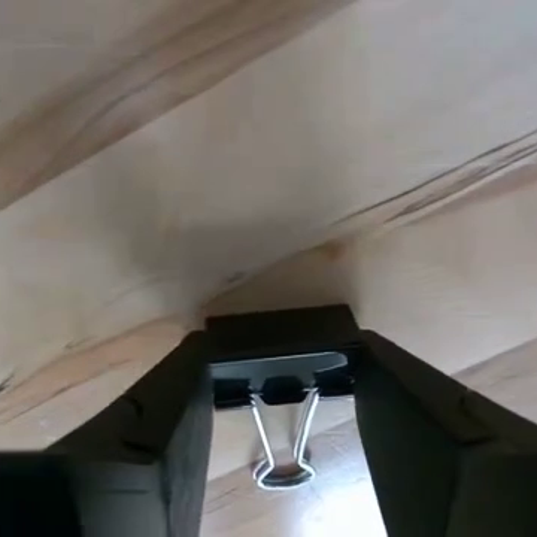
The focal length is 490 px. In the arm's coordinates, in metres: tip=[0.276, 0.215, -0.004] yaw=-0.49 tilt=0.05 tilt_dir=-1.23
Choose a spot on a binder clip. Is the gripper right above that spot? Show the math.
Binder clip: at (281, 391)
Going straight down, the gripper lands at: (285, 351)
Error right in the picture ≈ -0.002 m
Error up in the picture ≈ -0.007 m
Picture right, in the arm's axes = (cos(yaw), sin(yaw)) = (cos(-0.49), sin(-0.49)) = (0.882, -0.471)
Picture up, in the arm's axes = (-sin(yaw), cos(yaw)) = (0.471, 0.882)
Move = error right × picture right + error up × picture up = -0.002 × (0.882, -0.471) + (-0.007) × (0.471, 0.882) = (-0.005, -0.005) m
New position = tip + move = (0.276, 0.215) + (-0.005, -0.005) = (0.271, 0.210) m
Distance to move = √((-0.005)² + (-0.005)²) = 0.007 m
Lined up (within 0.02 m)? 0.007 < 0.02, so yes
